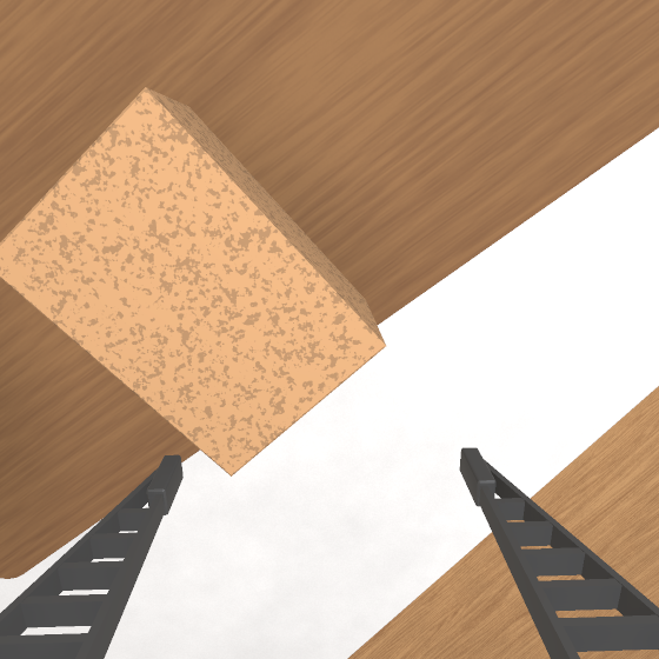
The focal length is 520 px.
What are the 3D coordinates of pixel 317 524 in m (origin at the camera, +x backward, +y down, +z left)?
(-0.252, 0.095, 0.006)

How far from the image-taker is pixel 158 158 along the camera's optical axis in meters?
0.140

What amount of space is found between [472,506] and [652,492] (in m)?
0.949

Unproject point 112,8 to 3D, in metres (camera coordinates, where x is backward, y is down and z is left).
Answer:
(-0.178, -0.110, 0.075)

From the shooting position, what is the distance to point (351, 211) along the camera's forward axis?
20.4 cm

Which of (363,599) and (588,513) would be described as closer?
(363,599)

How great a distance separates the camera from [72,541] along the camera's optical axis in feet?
0.814

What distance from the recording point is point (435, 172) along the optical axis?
0.200 metres

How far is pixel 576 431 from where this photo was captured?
243 mm

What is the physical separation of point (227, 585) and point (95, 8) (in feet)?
0.837

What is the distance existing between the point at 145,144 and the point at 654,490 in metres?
1.144

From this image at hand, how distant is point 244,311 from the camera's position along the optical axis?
155 mm

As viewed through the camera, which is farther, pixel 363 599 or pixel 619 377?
pixel 363 599

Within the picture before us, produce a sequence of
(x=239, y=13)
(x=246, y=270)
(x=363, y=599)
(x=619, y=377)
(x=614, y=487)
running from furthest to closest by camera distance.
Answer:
(x=614, y=487) > (x=363, y=599) > (x=619, y=377) > (x=239, y=13) > (x=246, y=270)

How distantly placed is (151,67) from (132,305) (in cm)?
9.2

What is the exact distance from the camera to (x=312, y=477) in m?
0.243

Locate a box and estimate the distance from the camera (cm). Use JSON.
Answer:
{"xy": [190, 283], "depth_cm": 15.1}

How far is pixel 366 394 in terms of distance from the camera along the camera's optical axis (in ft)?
0.759
